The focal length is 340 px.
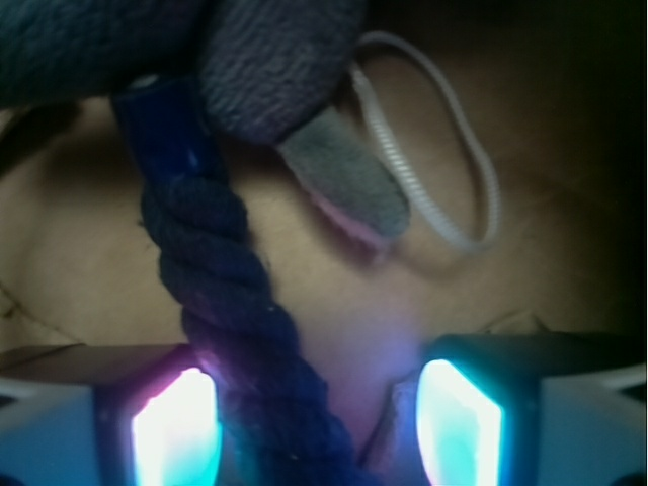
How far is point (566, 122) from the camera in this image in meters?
0.07

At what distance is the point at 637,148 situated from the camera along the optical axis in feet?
0.23

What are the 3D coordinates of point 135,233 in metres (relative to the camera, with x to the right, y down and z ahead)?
(-0.035, -0.003, 0.067)

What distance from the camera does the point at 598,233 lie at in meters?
0.07

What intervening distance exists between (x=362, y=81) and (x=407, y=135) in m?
0.01

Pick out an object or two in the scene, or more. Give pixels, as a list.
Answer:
- grey plush bunny (272, 71)

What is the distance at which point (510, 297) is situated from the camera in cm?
6.7

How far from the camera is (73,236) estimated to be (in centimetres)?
6.6

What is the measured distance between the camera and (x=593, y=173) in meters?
0.07

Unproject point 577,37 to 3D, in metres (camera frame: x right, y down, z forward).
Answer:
(0.067, -0.052, 0.074)

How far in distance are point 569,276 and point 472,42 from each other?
0.06 meters

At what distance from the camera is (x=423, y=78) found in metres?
0.07

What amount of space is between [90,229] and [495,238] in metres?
0.08

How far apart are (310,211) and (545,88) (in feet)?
0.20

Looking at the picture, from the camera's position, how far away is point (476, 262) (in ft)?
0.22
